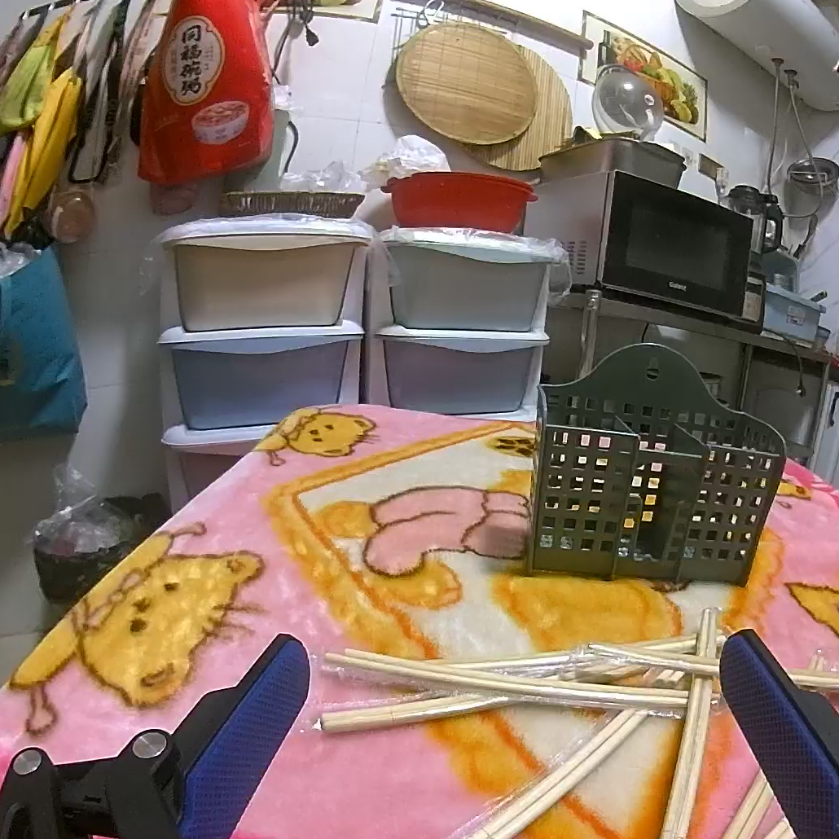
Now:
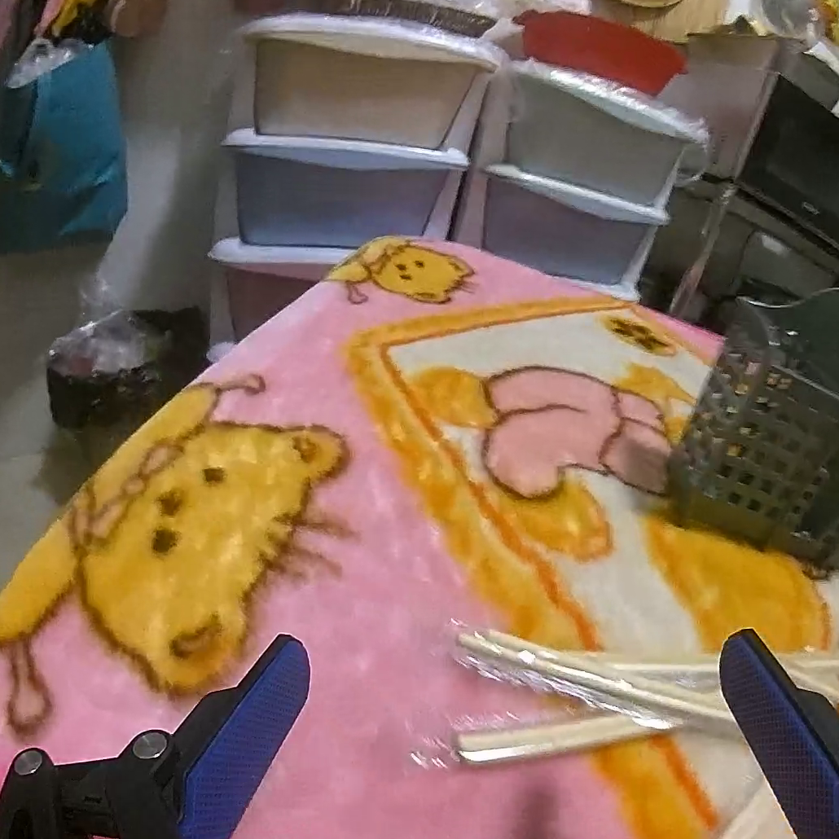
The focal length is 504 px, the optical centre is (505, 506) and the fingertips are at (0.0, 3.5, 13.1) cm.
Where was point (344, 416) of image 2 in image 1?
[263, 543]
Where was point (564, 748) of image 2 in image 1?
[405, 719]
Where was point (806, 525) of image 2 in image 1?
[646, 549]
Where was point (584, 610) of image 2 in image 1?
[430, 640]
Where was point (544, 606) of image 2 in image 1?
[398, 640]
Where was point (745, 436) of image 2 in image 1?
[554, 488]
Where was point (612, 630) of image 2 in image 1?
[453, 649]
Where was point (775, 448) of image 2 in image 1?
[584, 491]
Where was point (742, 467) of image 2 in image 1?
[563, 515]
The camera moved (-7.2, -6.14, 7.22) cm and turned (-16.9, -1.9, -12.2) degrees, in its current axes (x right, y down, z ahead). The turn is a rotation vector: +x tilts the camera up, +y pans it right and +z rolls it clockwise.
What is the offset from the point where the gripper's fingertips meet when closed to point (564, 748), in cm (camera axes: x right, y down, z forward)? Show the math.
Match in image 1: (405, 719)
Lens distortion: noticeable, but triangulation still works here
With the camera's turn undone = (405, 719) rotated by (16.9, 1.9, 12.2) degrees = (404, 538)
Parallax in y = 538 - 748 = -210 px
Pixels from centre = 538 - 506 = 32 px
Depth = (focal length * move down - pixels from centre * move ahead) / parallax = (504 * (-6.14) - 32 * 7.22) / (-210) = (-3094.56 - 231.04) / (-210) = -3325.6 / (-210) = 15.8 cm
Right of the camera: about 2.0 cm
Down from the camera: about 8.3 cm
Offset = (right, down, depth) - fingertips = (2.0, 8.3, 15.8) - (0.0, 3.5, 13.1) = (2.0, 4.8, 2.7) cm
Would the fingertips close on that exact spot? no
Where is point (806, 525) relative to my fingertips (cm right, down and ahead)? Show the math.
Match in image 1: (646, 549)
Lens distortion: too large to triangulate
Estimated depth: about 27.2 cm
Right of the camera: about 18.7 cm
Down from the camera: about 1.2 cm
Offset = (right, down, depth) - fingertips = (18.7, 1.2, 27.2) - (0.0, 3.5, 13.1) = (18.7, -2.3, 14.1) cm
Would the fingertips close on that exact spot? no
